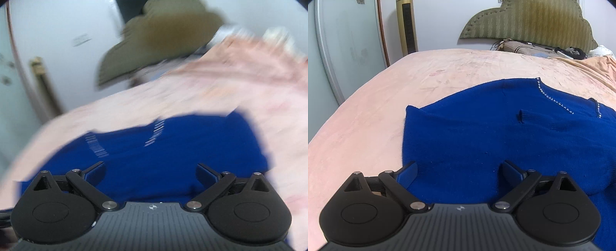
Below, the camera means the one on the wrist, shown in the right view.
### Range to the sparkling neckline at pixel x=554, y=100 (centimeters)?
24.0 cm.

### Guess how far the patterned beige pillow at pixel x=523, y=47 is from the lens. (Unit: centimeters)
88.0 cm.

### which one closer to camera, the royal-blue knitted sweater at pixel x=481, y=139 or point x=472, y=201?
Point x=472, y=201.

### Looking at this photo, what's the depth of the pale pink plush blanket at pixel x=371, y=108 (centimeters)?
24.2 cm.

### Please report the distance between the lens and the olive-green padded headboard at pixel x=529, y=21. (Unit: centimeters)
100.5 cm.

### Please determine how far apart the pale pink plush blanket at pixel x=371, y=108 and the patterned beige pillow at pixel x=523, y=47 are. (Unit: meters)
1.068 m.

